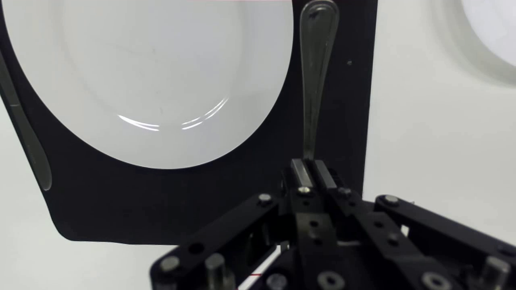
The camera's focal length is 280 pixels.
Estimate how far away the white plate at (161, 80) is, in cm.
25.8
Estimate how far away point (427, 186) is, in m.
0.276
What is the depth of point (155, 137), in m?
0.272
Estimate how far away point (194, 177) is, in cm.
30.0
